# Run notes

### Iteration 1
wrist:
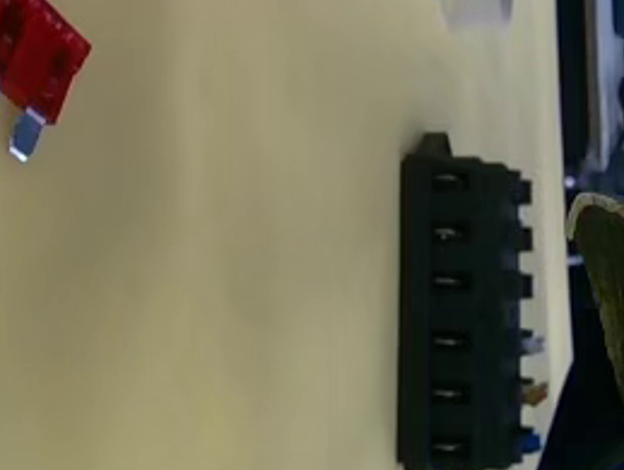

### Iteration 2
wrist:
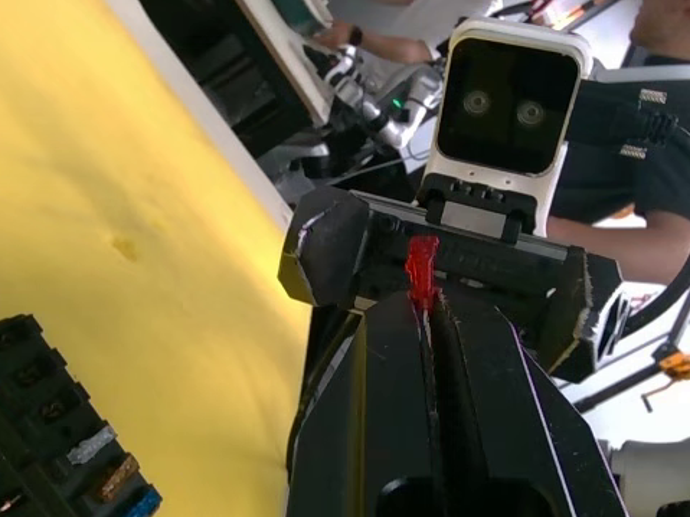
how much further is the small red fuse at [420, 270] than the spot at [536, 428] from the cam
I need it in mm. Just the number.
44

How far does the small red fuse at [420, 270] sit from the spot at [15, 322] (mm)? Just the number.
152

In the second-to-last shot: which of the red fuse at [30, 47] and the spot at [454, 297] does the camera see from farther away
spot at [454, 297]

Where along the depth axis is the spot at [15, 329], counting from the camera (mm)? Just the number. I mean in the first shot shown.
117

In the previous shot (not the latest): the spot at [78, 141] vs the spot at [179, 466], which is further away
spot at [179, 466]

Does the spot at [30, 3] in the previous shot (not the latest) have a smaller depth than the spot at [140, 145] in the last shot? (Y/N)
Y

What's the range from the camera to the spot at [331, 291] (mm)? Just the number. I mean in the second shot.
159

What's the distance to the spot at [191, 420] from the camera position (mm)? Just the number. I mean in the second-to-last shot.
162

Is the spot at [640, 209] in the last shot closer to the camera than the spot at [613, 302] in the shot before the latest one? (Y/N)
N

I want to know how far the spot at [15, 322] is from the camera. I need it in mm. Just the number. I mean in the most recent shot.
191

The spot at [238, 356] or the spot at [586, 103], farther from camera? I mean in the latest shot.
spot at [238, 356]

